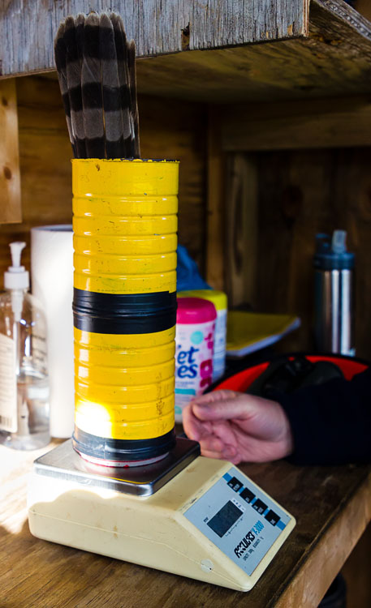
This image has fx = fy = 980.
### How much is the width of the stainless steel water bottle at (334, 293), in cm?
About 6.1 centimeters.

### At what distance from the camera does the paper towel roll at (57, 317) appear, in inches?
About 48.5 inches.

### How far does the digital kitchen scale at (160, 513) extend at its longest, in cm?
About 26.2 centimeters.

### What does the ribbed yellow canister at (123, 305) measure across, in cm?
About 9.9 centimeters.

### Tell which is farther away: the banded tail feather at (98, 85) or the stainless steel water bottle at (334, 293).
The stainless steel water bottle.

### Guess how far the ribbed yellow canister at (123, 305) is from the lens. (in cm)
About 96.3 centimeters.

